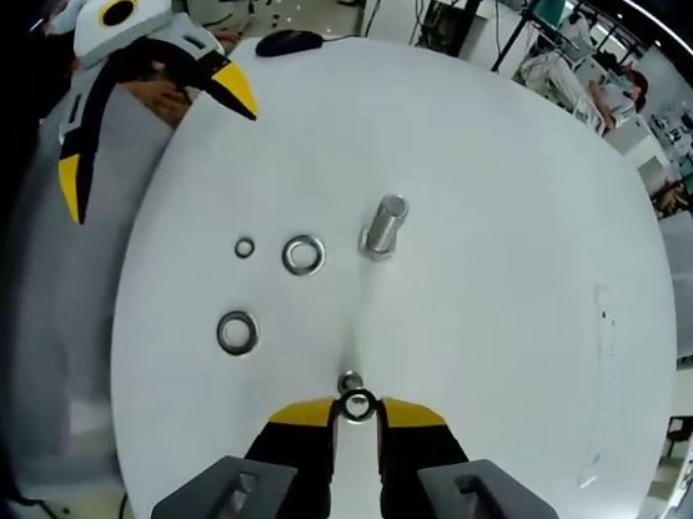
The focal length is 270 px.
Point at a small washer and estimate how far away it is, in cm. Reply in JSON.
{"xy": [305, 240], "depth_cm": 21.6}
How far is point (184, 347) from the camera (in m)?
0.187
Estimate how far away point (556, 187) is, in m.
0.270
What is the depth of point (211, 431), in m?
0.173
